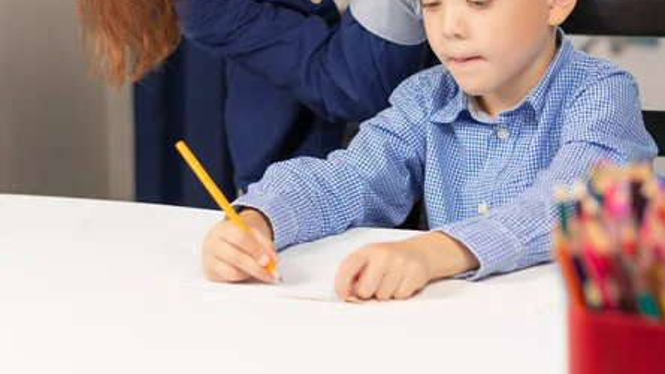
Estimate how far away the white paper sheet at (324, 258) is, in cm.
169.4
